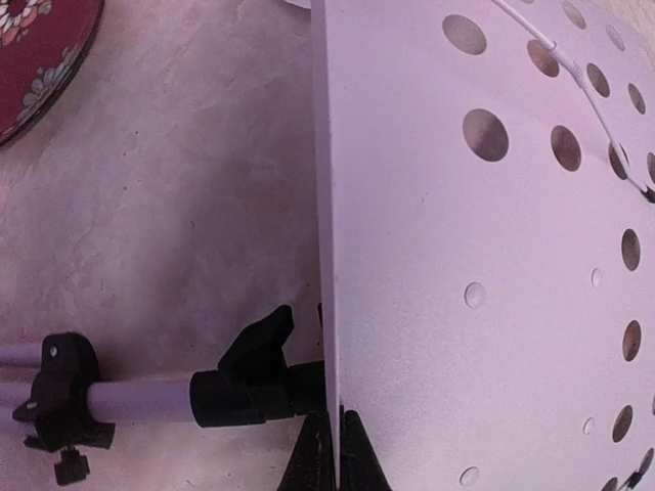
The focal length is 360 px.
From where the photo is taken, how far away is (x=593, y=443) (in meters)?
0.12

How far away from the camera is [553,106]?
0.14 meters

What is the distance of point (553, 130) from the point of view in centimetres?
13.4

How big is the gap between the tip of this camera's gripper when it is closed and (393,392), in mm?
22

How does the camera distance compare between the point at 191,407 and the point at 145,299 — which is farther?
the point at 145,299

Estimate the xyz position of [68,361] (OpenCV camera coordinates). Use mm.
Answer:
(-120, 53, 130)

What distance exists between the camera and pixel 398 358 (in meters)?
0.10

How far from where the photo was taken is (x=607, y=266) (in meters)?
0.13

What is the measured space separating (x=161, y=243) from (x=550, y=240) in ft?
0.57

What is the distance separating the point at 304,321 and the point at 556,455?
0.438 feet

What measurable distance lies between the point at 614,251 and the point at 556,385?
0.07 meters

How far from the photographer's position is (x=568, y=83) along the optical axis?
0.14 metres

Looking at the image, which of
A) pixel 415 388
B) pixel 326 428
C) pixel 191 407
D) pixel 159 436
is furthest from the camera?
pixel 159 436

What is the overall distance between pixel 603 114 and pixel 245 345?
206 millimetres

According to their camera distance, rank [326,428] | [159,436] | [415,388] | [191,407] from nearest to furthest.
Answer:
[326,428], [415,388], [191,407], [159,436]

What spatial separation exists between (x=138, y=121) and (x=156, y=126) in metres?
0.01

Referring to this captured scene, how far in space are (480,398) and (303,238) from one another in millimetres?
103

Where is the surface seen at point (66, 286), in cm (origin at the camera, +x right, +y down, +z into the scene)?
(-14.3, 2.2, 16.0)

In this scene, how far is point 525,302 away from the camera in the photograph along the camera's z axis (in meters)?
0.12

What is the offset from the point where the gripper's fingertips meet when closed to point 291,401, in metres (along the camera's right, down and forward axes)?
(-0.015, 0.008, 0.033)

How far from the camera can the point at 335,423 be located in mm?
82

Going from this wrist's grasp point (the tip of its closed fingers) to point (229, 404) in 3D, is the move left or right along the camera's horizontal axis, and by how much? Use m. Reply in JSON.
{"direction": "left", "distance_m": 0.039}

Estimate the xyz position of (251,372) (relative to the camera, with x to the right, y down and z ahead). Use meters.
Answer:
(-0.028, 0.046, 0.125)

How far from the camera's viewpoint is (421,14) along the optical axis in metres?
0.12

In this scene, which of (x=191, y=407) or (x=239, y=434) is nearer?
(x=191, y=407)

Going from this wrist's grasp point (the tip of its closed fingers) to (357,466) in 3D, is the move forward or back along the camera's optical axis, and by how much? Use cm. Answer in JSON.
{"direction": "back", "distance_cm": 2.9}
